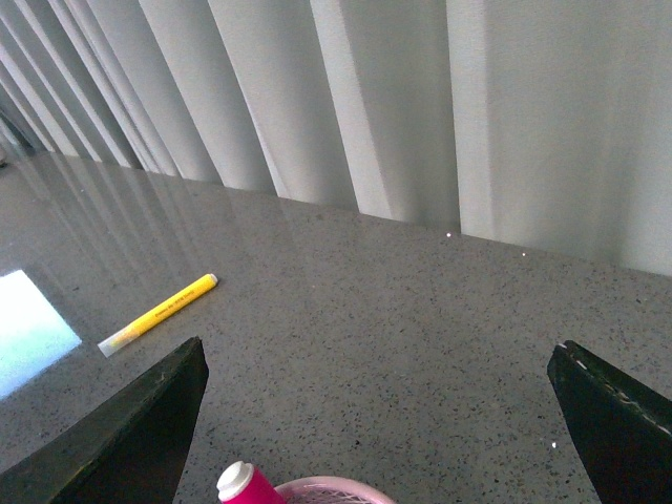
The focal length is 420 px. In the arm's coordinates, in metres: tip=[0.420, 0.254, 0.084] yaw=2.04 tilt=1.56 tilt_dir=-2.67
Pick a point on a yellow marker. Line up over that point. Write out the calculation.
Yellow marker: pixel (159, 313)
Spot straight below the gripper: below the image
Offset right in the image ≈ -0.246 m
Offset up in the image ≈ 0.277 m
Image right, in the arm's axes = (cos(yaw), sin(yaw)) = (cos(2.04), sin(2.04)) = (-0.452, 0.892)
Image up, in the arm's axes = (-sin(yaw), cos(yaw)) = (-0.892, -0.452)
Move = offset right × image right + offset up × image up = -0.246 × (-0.452, 0.892) + 0.277 × (-0.892, -0.452) = (-0.136, -0.345) m
Goal = tip + move = (0.420, 0.254) + (-0.136, -0.345) = (0.284, -0.091) m
Length of the move = √((-0.136)² + (-0.345)²) = 0.371 m
Lined up before the move (within 0.02 m)? 0.371 ≥ 0.02, so no
